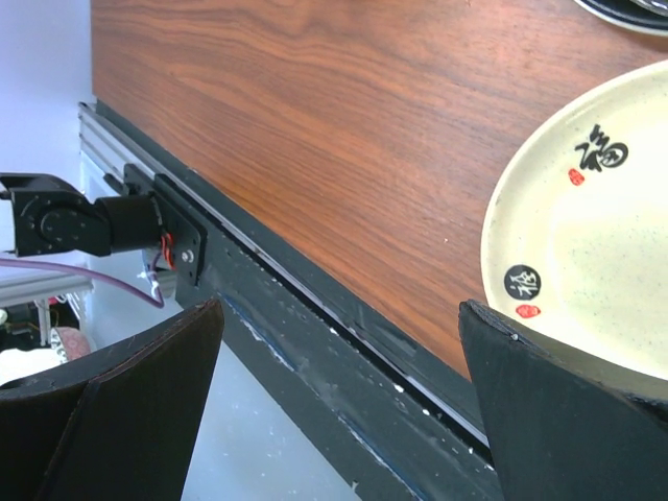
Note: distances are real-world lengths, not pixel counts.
(1) how far away is point (187, 216) from point (157, 479)
Solution: 370 millimeters
(2) What is the depth value of the small yellow plate located at (600, 261)?
Solution: 181 millimeters
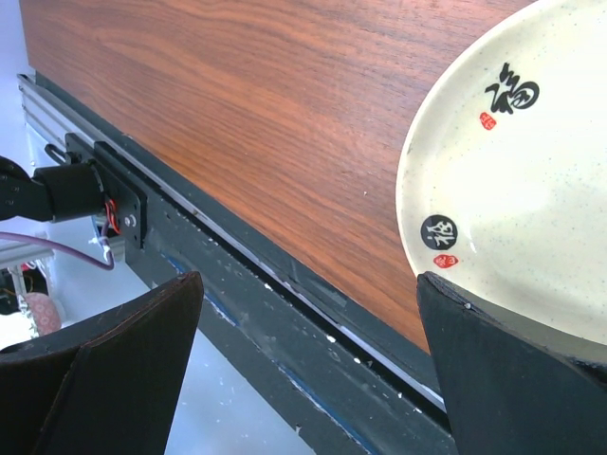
(3) how far away is point (2, 273) from the small yellowish plate located at (512, 189)
Solution: 1638 millimeters
(4) What is the depth value of the small yellowish plate located at (512, 189)?
Solution: 159 millimeters
